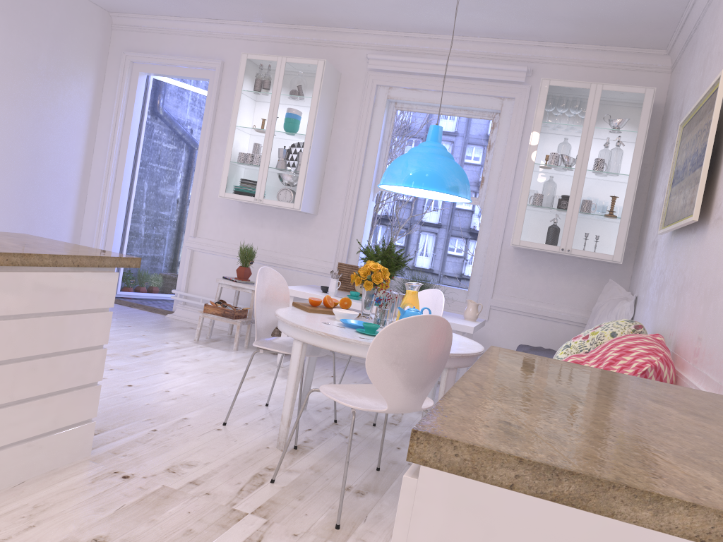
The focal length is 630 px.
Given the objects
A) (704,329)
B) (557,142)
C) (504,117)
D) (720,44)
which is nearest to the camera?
(704,329)

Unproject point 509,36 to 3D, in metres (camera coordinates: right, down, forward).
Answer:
(1.21, -1.93, 5.14)

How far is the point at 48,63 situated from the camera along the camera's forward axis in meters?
5.81

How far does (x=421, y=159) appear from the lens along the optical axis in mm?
3502

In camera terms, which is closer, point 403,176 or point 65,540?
point 65,540

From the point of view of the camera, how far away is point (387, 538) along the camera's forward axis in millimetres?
2343

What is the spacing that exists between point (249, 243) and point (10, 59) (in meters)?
2.58

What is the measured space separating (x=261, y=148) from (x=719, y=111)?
3802 millimetres

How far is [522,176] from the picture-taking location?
5.24 metres

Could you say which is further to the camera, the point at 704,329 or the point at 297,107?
the point at 297,107

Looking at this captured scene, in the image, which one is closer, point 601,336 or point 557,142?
point 601,336

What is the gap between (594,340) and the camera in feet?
10.4

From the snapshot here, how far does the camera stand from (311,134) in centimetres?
538

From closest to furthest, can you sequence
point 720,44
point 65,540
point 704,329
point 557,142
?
point 65,540, point 704,329, point 720,44, point 557,142

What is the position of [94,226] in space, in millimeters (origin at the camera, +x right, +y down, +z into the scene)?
(-2783, -468, 6538)

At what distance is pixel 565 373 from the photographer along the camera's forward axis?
155 centimetres

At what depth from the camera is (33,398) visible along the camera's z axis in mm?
2292

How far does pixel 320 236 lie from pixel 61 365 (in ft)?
11.7

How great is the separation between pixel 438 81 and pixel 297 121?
4.19ft

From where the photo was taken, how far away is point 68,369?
2.41m

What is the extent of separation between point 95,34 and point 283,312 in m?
4.55

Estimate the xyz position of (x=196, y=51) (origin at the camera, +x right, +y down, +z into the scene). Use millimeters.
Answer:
(-1627, -2171, 6181)

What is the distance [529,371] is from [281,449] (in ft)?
6.11
